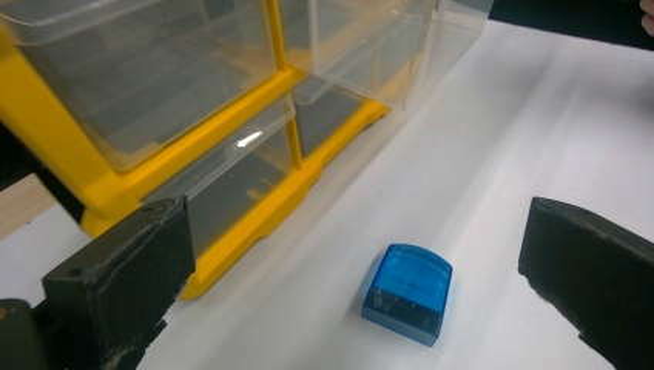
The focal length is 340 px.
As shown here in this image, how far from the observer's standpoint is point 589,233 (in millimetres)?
71

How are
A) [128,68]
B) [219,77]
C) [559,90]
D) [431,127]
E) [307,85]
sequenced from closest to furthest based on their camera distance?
[128,68]
[219,77]
[307,85]
[431,127]
[559,90]

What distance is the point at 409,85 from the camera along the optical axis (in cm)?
17.4

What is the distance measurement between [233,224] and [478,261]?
0.634ft

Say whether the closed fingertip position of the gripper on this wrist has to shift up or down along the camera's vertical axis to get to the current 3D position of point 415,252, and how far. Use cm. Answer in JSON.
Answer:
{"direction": "down", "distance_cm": 4.2}

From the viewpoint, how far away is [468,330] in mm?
228

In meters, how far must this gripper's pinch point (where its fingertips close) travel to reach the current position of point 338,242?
0.169

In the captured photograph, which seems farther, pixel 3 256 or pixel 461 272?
pixel 3 256

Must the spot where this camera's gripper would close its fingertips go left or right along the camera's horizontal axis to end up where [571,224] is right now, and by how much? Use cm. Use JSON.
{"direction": "right", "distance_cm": 4.6}

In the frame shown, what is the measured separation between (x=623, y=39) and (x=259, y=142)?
540 mm

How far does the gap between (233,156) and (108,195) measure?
0.239 ft

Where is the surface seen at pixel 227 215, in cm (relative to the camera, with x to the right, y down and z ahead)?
(-7.4, 2.2, 25.0)

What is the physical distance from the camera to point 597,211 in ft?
0.930

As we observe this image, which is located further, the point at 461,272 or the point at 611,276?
the point at 461,272

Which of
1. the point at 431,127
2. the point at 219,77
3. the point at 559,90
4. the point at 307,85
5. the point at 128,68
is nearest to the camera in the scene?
the point at 128,68

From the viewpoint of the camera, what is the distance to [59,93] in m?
0.125

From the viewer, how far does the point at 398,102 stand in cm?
18.6

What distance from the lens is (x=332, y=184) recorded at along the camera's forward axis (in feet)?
1.042

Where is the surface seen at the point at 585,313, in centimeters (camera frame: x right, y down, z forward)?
(5.7, 2.8, 7.3)

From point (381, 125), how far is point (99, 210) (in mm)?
283

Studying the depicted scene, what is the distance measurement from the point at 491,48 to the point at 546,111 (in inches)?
5.58

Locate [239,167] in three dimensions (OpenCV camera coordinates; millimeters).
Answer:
(-60, -12, 231)

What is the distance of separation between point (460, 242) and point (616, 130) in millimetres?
231

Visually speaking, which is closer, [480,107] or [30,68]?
[30,68]

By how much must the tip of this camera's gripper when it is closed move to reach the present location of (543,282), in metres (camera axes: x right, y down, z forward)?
(0.045, 0.017, -0.030)

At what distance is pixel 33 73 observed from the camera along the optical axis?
113 millimetres

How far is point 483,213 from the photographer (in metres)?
0.288
